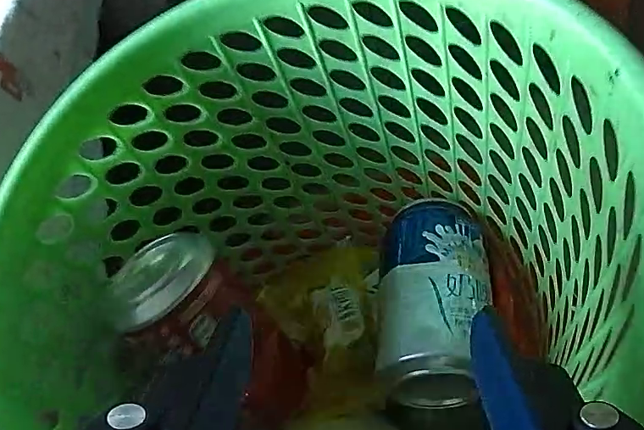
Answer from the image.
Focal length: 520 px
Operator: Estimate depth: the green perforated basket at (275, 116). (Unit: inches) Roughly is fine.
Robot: ~11 in
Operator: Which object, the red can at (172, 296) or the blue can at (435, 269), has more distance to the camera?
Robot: the blue can
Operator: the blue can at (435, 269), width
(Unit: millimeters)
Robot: ~56 mm
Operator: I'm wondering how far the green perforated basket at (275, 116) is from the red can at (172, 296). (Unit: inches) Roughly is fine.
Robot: ~5 in
